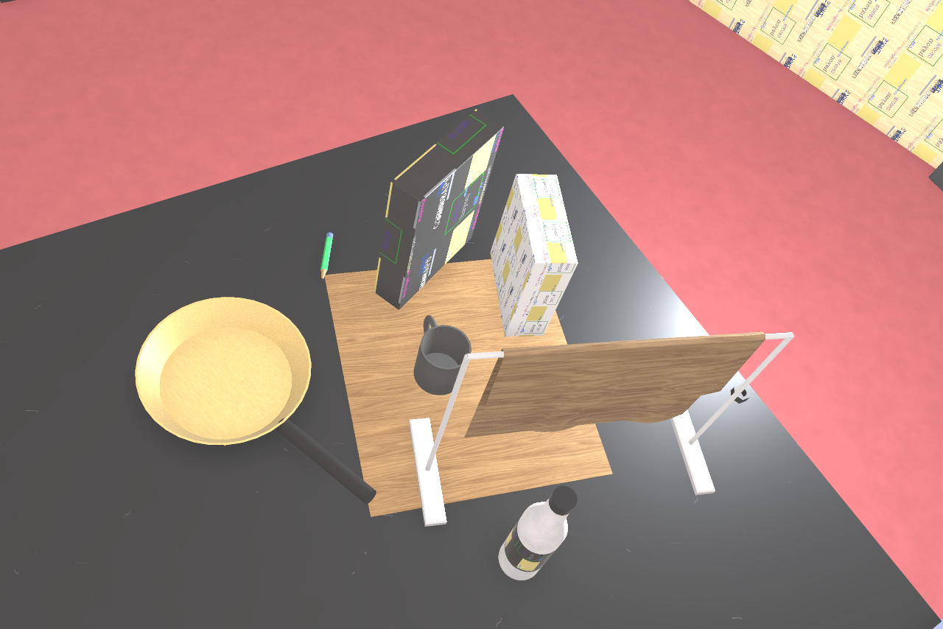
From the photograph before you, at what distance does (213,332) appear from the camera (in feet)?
4.192

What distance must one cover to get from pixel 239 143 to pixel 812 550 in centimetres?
204.6

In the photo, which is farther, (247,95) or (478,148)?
(247,95)

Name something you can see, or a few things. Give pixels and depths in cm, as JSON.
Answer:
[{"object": "pan", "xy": [232, 378], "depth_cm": 124.2}, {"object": "nut", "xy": [744, 394], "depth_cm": 139.1}]

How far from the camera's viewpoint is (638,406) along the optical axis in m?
1.181

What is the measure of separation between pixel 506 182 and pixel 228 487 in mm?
740

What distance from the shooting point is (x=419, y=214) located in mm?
1170

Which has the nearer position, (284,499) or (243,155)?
(284,499)

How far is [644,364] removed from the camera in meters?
1.035

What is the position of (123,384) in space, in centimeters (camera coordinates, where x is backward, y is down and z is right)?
(-121.1, 9.9, -49.6)

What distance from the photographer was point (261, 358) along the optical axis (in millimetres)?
1269

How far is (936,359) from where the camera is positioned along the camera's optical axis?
268.0 cm

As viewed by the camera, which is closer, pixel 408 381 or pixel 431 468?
pixel 431 468

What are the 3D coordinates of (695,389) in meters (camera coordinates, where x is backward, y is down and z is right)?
(-1.113, 0.098, 0.293)

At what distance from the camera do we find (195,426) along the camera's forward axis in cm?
119.3

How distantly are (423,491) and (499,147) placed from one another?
27.93 inches

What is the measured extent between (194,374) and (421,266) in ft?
1.228

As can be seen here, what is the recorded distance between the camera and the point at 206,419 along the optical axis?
1201mm
